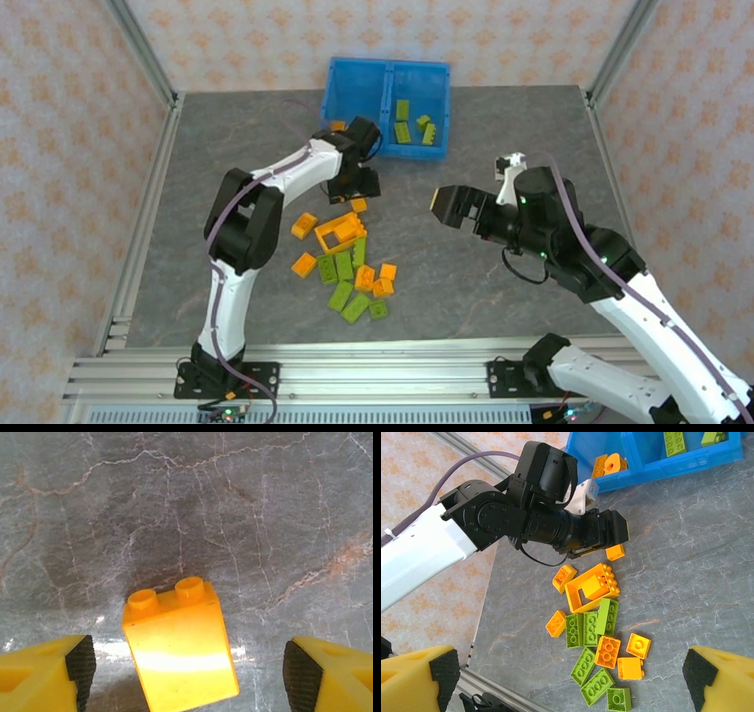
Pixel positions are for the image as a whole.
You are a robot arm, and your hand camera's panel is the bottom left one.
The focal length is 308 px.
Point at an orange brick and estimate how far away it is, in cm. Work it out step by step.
Pixel: (180, 657)
Endpoints: (164, 592), (198, 706)
Apparent span = √((198 − 164)² + (706 − 592)²) = 119 px
True span ≈ 4.0 cm
Distance from the camera = focal length × true span / apparent span = 308 × 4.0 / 119 = 10.4 cm
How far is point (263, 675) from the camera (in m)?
0.125
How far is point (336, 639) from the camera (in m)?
0.124
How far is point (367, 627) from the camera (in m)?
0.125
